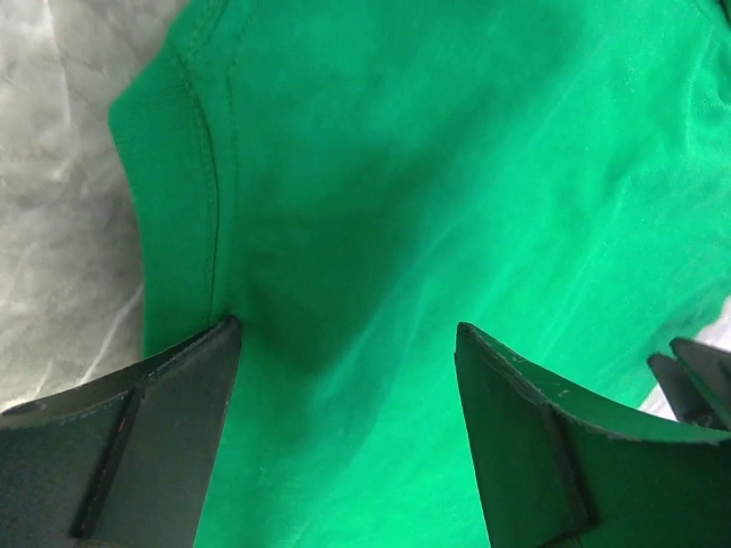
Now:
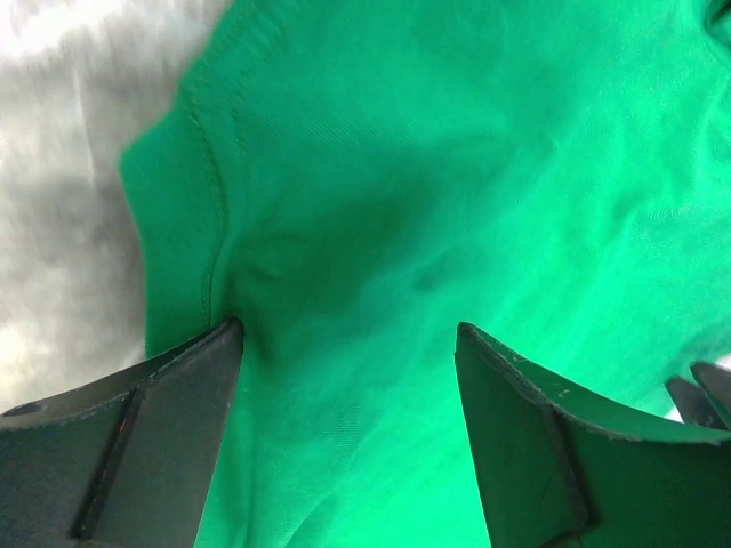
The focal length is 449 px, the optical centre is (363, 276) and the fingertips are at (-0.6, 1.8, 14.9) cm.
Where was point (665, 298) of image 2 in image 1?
[653, 265]
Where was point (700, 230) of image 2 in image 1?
[688, 193]
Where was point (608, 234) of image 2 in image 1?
[601, 197]
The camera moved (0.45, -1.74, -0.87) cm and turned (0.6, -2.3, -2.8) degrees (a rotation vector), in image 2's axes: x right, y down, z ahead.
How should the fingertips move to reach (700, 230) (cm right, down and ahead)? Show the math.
In image 1: (688, 193)
Lens distortion: small
With the camera's turn undone = (688, 193) rotated by (-0.6, 2.3, 2.8) degrees = (719, 212)
Parallax in x = 719 − 700 = 19 px
Pixels from centre = 719 − 363 = 356 px
Depth = (focal length × move right − pixels from centre × move ahead) ÷ parallax = (449 × 0.45 − 356 × (-0.87)) ÷ 19 = (202.05 − (-309.72)) ÷ 19 = 511.77 ÷ 19 = 26.9 cm
Right of the camera ≈ 20.5 cm
Down from the camera ≈ -2.9 cm
Offset = (right, down, depth) − fingertips = (20.5, -2.9, 26.9) − (-0.6, 1.8, 14.9) = (21.1, -4.7, 12.0) cm
Between the fingers? no
